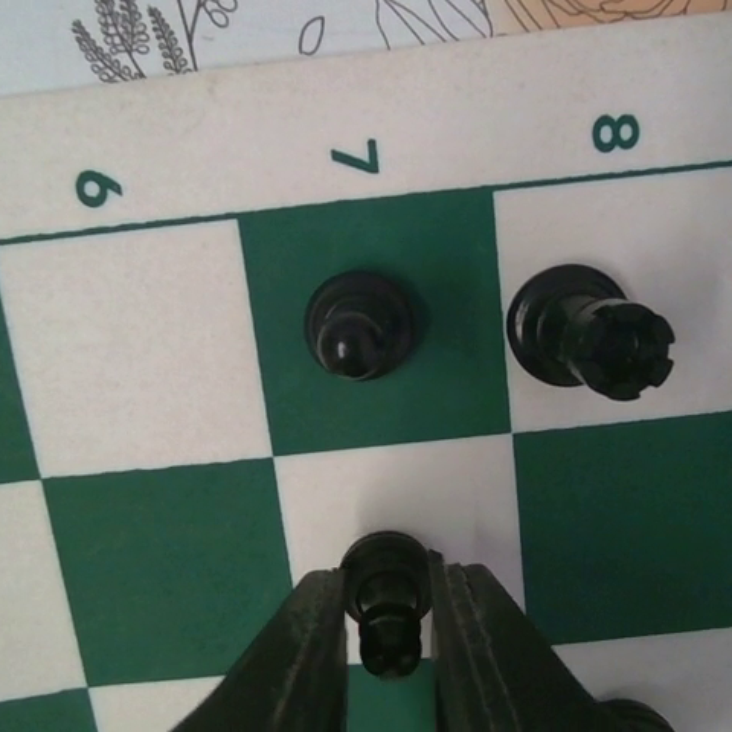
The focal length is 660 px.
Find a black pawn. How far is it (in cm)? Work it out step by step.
Pixel: (356, 313)
Opposite edges: (305, 326), (414, 326)
Apparent size = 414 − 305 = 109 px
Physical size ≈ 1.5 cm
Depth = focal length × physical size / apparent size = 660 × 1.5 / 109 = 9.1 cm
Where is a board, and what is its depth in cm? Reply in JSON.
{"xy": [64, 458], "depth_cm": 10.2}
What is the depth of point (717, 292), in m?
0.097
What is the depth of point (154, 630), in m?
0.107
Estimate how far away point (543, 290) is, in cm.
9.4
